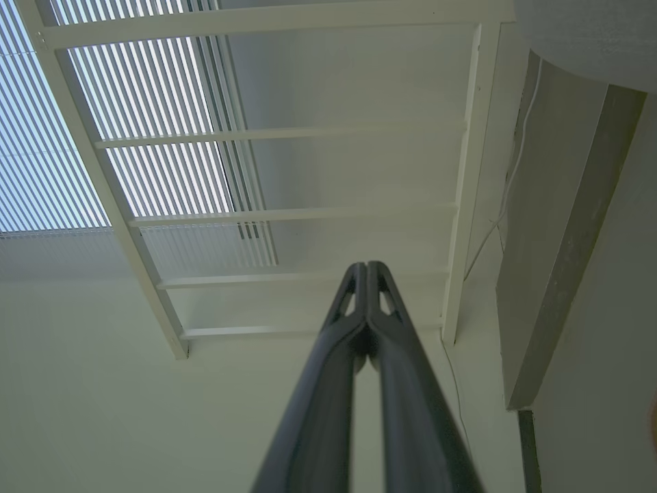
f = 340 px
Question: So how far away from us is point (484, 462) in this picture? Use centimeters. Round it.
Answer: 89 cm

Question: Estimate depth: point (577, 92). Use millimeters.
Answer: 557 mm

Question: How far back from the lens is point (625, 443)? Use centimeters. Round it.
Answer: 55 cm

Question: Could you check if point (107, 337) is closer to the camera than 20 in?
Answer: no

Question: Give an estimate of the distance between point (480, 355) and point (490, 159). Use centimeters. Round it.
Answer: 57 cm

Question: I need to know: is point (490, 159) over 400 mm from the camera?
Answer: yes

